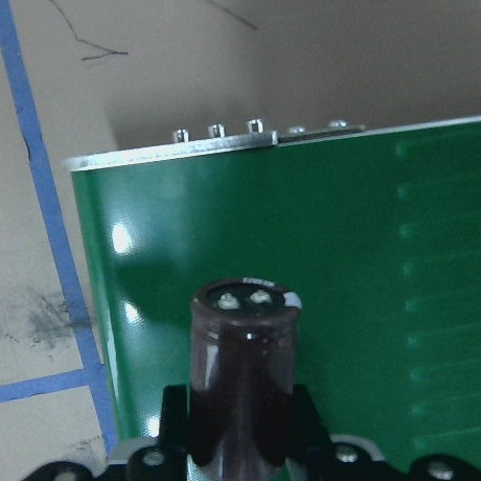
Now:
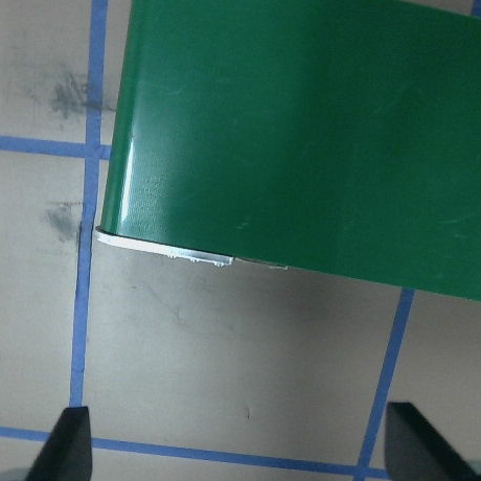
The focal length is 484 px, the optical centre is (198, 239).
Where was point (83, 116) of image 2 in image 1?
[71, 339]
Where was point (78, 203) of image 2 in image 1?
[98, 437]
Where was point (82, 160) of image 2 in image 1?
[86, 388]
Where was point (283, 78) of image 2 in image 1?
[305, 265]
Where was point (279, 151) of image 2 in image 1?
[330, 354]
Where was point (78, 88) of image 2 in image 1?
[56, 309]
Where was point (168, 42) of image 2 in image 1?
[142, 268]
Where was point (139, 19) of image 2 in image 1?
[96, 253]
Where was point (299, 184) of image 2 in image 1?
[371, 387]
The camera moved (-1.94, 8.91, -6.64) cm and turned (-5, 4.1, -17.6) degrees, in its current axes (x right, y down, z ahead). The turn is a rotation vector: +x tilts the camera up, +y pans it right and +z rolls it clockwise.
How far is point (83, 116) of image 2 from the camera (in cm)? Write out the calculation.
Same point in image 1: (71, 339)
Lens distortion: small
Corrected for the turn = (71, 339) rotated by (5, -4.1, 17.6) degrees = (17, 249)
Disparity in y = 249 - 116 = 133 px
Pixels from centre = 249 - 239 = 10 px
Depth = (focal length * move down - pixels from centre * move ahead) / disparity = (484 * 8.91 - 10 * (-6.64)) / 133 = (4312.44 - (-66.4)) / 133 = 4378.84 / 133 = 32.9 cm
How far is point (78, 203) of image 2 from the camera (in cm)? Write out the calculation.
Same point in image 1: (98, 437)
Lens distortion: small
Corrected for the turn = (98, 437) rotated by (5, -4.1, 17.6) degrees = (16, 350)
Disparity in y = 350 - 203 = 147 px
Pixels from centre = 350 - 239 = 111 px
Depth = (focal length * move down - pixels from centre * move ahead) / disparity = (484 * 8.91 - 111 * (-6.64)) / 147 = (4312.44 - (-737.04)) / 147 = 5049.48 / 147 = 34.4 cm
